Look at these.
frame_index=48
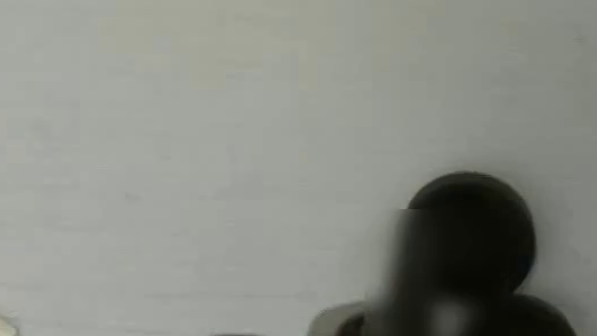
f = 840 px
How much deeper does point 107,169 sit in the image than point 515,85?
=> 3.3 centimetres
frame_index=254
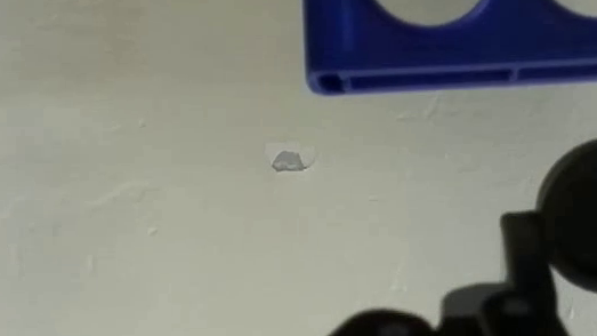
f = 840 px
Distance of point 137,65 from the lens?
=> 36.7 centimetres
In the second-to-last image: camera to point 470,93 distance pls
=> 18.1 centimetres
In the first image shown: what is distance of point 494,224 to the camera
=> 18.3 centimetres
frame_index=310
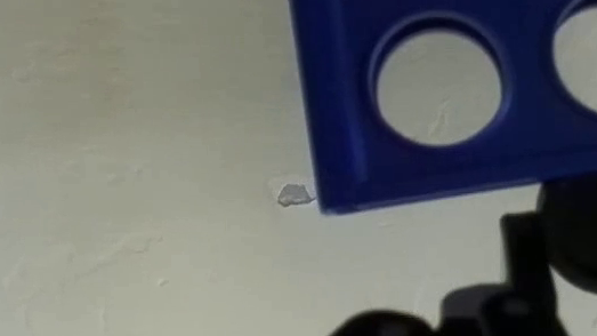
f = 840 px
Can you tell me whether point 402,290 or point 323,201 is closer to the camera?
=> point 323,201
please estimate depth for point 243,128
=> 34.5 centimetres
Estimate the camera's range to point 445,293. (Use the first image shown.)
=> 19.2 centimetres
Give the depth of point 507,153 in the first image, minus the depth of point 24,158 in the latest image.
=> -16.6 centimetres
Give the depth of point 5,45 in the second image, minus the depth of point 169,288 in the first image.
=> 15.2 centimetres
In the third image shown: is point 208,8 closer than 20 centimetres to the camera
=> no
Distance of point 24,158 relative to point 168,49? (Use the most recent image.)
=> 6.8 centimetres
